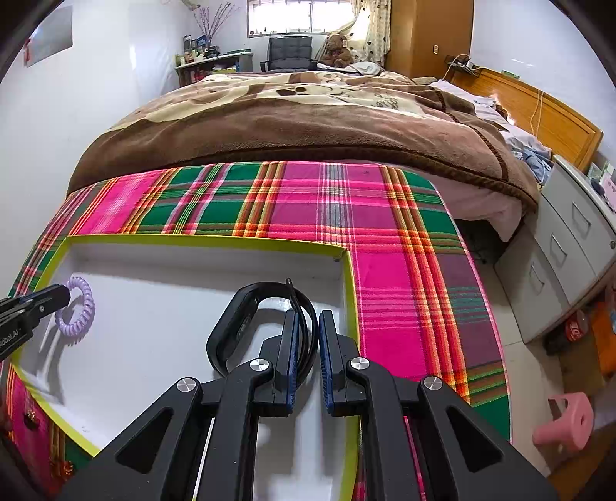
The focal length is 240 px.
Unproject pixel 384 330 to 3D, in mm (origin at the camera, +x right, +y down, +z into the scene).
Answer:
(50, 45, 139)

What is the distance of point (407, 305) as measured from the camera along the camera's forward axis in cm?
15.0

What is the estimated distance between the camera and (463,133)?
555mm

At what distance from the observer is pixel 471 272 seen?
167 mm

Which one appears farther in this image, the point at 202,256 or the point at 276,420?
the point at 202,256

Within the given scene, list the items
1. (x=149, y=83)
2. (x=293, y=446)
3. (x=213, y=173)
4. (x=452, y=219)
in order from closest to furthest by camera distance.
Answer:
(x=293, y=446)
(x=452, y=219)
(x=213, y=173)
(x=149, y=83)

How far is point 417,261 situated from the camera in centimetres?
17.4

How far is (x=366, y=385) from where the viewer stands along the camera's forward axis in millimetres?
65

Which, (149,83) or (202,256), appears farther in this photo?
(149,83)

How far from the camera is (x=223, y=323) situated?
117 millimetres

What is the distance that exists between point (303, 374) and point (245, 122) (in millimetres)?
621

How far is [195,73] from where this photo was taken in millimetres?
1725

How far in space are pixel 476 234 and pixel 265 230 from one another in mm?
1097

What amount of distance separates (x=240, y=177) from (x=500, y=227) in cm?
77.7

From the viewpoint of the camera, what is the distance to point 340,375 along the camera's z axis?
0.07 metres

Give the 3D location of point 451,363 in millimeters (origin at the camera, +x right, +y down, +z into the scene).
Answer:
(94, 68, 121)

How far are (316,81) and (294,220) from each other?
1121mm

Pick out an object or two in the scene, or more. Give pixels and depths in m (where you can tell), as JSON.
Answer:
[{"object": "pink stool", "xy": [566, 422]}, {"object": "brown blanket", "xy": [292, 127], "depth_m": 0.522}, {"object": "teddy bear", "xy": [338, 50]}, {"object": "black wristband", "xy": [246, 320], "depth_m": 0.127}]
